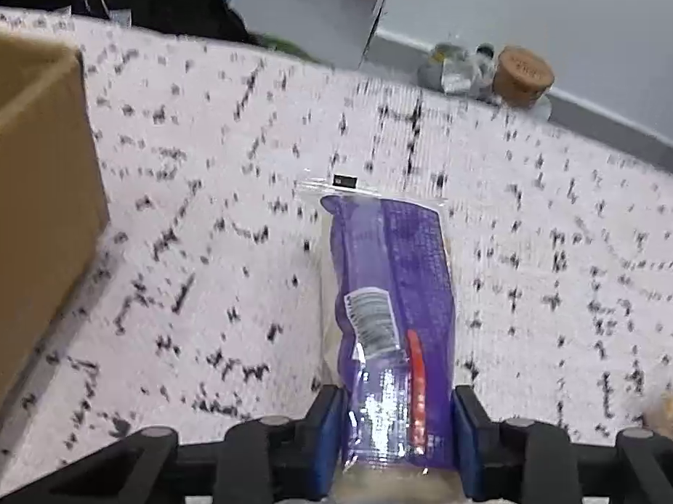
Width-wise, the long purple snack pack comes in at 3.3 centimetres.
